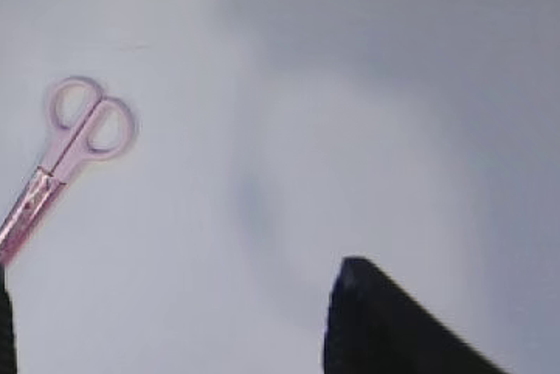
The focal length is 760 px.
<question>Find the left/right offset of the pink scissors at (62, 169) relative to the tips of the gripper. Round it.</question>
<answer>left 5 centimetres</answer>
<question>How much farther forward along the gripper's axis is the pink scissors at (62, 169) than the fingertips? Round it.</question>
<answer>27 centimetres</answer>
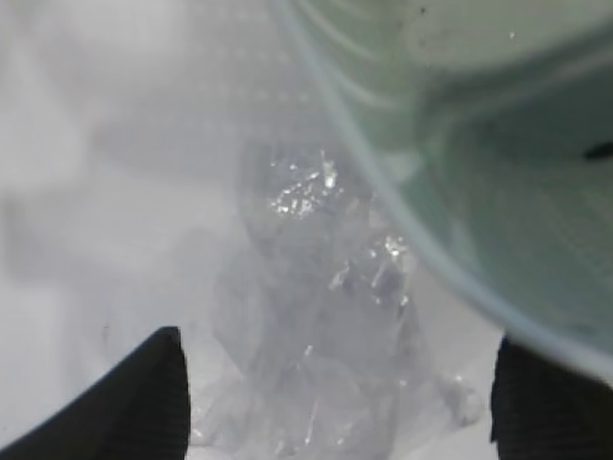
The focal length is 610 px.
<question>Find the left/right offset of the basket at (540, 163) relative to the tips of the gripper. Round it.</question>
<answer>right 5 centimetres</answer>
<question>How much farther forward along the gripper's axis is the basket at (540, 163) than the fingertips? Round it.</question>
<answer>3 centimetres</answer>
